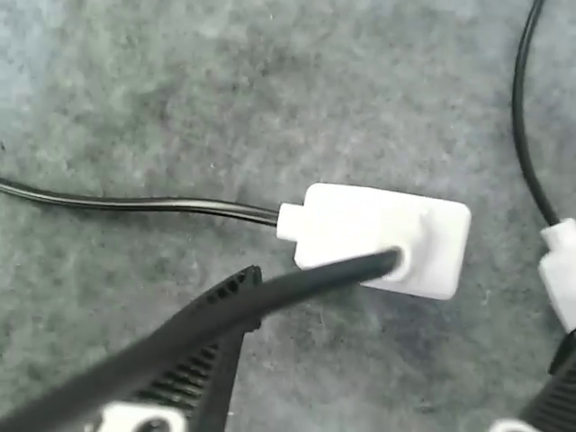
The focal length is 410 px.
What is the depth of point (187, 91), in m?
0.145
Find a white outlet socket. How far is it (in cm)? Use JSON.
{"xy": [383, 236], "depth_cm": 11.7}
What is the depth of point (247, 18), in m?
0.147
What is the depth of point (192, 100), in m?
0.144
